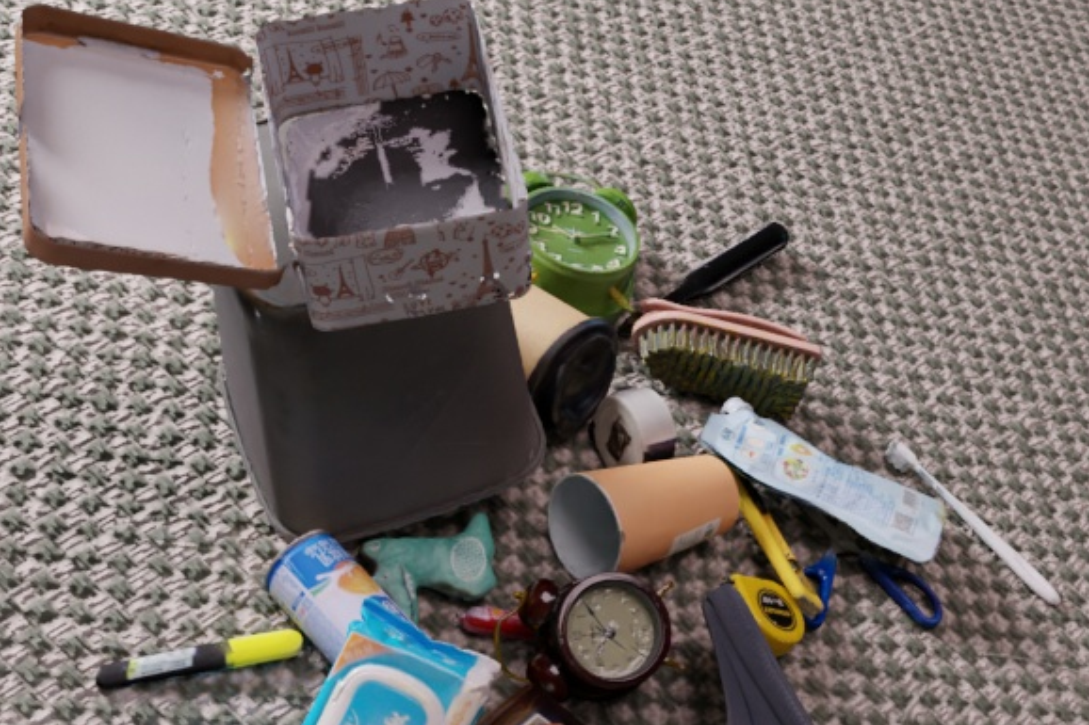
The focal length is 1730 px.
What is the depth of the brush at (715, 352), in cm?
134.4
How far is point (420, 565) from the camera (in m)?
1.117
